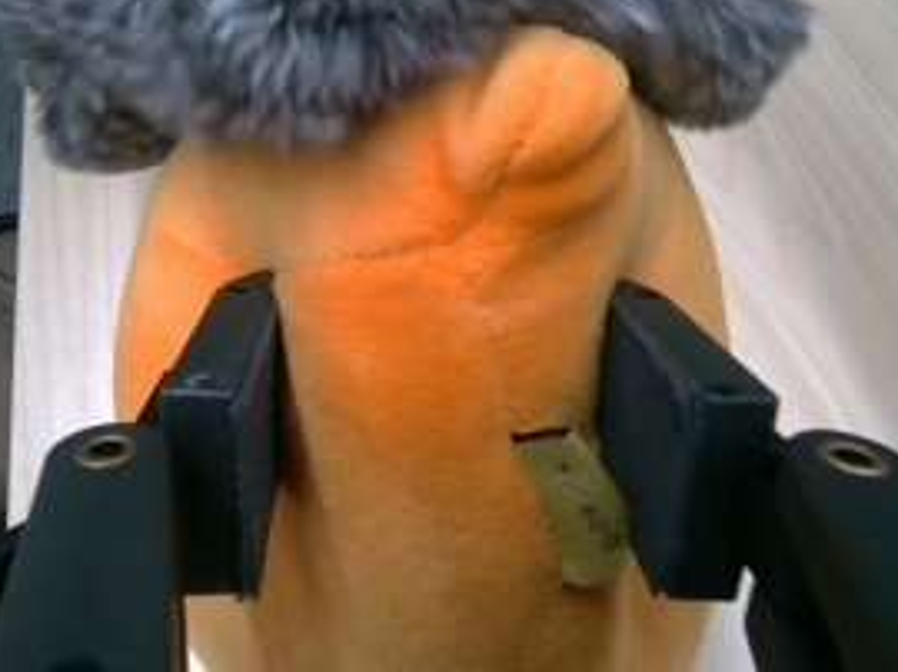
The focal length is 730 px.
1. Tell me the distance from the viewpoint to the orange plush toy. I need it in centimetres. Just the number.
9
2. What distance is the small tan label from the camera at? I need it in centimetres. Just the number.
8
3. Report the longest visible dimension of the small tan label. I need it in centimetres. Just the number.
2
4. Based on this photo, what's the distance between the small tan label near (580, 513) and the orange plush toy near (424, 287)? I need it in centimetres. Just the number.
3
